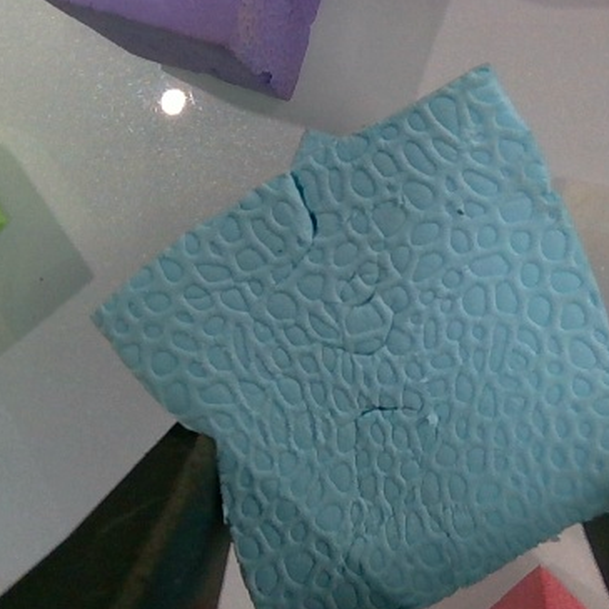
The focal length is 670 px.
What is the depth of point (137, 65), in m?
0.242
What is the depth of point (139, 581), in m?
0.062
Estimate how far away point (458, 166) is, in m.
0.080
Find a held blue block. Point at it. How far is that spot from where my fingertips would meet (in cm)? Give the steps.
Where the fingertips would meet: at (394, 399), depth ~ 10.2 cm
Held blue block: at (389, 384), depth ~ 8.2 cm
Forward = object depth - fingertip depth = 8.2 - 10.2 = -2.0 cm
Right of the fingertips ~ -0.2 cm
Down from the fingertips ~ -0.6 cm
Distance = sqrt(forward**2 + right**2 + down**2) = sqrt((-2.0)**2 + (-0.2)**2 + (-0.6)**2) = 2.1 cm
